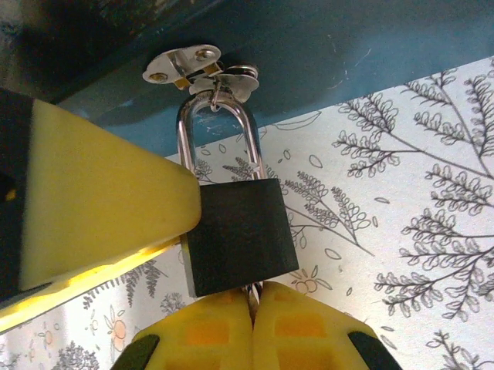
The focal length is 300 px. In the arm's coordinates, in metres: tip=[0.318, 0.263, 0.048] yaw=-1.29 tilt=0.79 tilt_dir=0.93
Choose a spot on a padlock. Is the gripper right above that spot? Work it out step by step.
Padlock: pixel (239, 235)
Going straight down, the gripper lands at: (296, 283)
Gap right in the picture ≈ 0.007 m (as if seen from straight overhead; perspective puts the point's pixel left of the landing spot)
Gap up in the picture ≈ 0.019 m
Picture right, in the arm's axes = (cos(yaw), sin(yaw)) = (cos(-1.29), sin(-1.29)) = (0.277, -0.961)
Picture up, in the arm's axes = (-sin(yaw), cos(yaw)) = (0.961, 0.277)
Move = gap right · picture right + gap up · picture up = 0.007 · (0.277, -0.961) + 0.019 · (0.961, 0.277) = (0.020, -0.001) m
Goal = tip + move = (0.318, 0.263) + (0.020, -0.001) = (0.338, 0.262) m
Length of the move = √(0.020² + (-0.001)²) = 0.02002 m
Lined up (within 0.02 m)? 0.02002 ≥ 0.02, so no
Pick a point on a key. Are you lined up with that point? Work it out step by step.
Key: pixel (252, 290)
Going straight down, the gripper lands at: (296, 283)
Gap right in the picture ≈ 0.006 m (as if seen from straight overhead; perspective puts the point's pixel left of the landing spot)
Gap up in the picture ≈ 0.005 m (as if seen from straight overhead; perspective puts the point's pixel below the landing spot)
Picture right, in the arm's axes = (cos(yaw), sin(yaw)) = (cos(-1.29), sin(-1.29)) = (0.277, -0.961)
Picture up, in the arm's axes = (-sin(yaw), cos(yaw)) = (0.961, 0.277)
Move = gap right · picture right + gap up · picture up = 0.006 · (0.277, -0.961) + 0.005 · (0.961, 0.277) = (0.006, -0.004) m
Goal = tip + move = (0.318, 0.263) + (0.006, -0.004) = (0.324, 0.259) m
Length of the move = √(0.006² + (-0.004)²) = 0.007 m
Lined up (within 0.02 m)? 0.007 < 0.02, so yes
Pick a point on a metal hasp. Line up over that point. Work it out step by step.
Metal hasp: pixel (197, 65)
Going straight down, the gripper lands at: (296, 283)
Gap right in the picture ≈ 0.002 m
Gap up in the picture ≈ 0.063 m
Picture right, in the arm's axes = (cos(yaw), sin(yaw)) = (cos(-1.29), sin(-1.29)) = (0.277, -0.961)
Picture up, in the arm's axes = (-sin(yaw), cos(yaw)) = (0.961, 0.277)
Move = gap right · picture right + gap up · picture up = 0.002 · (0.277, -0.961) + 0.063 · (0.961, 0.277) = (0.061, 0.016) m
Goal = tip + move = (0.318, 0.263) + (0.061, 0.016) = (0.379, 0.279) m
Length of the move = √(0.061² + 0.016²) = 0.063 m
Lined up before the move (within 0.02 m)? 0.063 ≥ 0.02, so no
